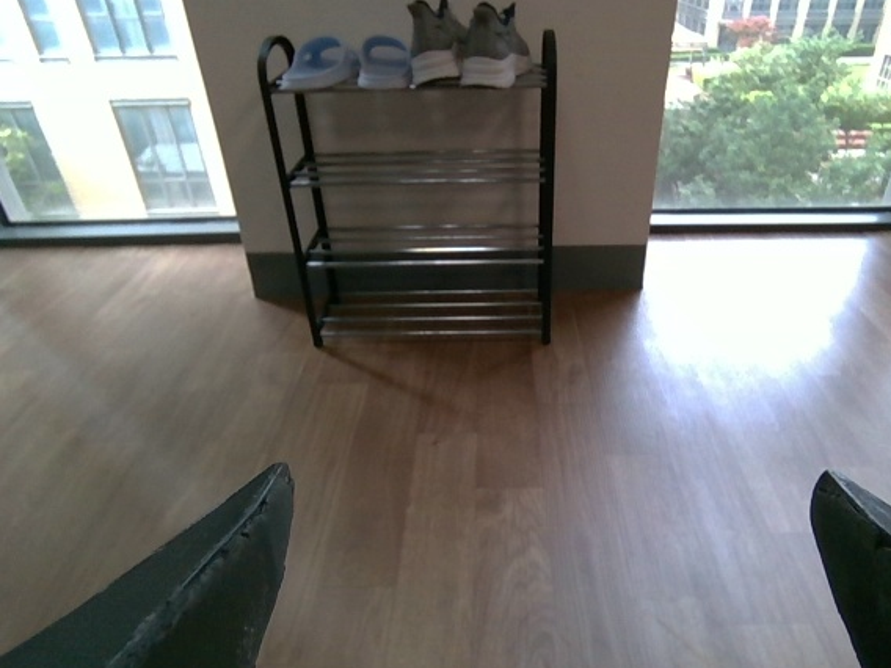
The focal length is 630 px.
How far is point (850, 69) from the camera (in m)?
1.554
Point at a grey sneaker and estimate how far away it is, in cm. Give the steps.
Pixel: (436, 32)
Edge pixels: (411, 41), (465, 38)
Span in pixels = √((465 − 411)² + (41 − 38)²) = 54 px
Real span ≈ 8.8 cm
Depth = focal length × real span ÷ span in pixels = 630 × 8.8 ÷ 54 = 102.7 cm
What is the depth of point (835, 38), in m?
1.518
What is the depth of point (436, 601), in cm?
74.0
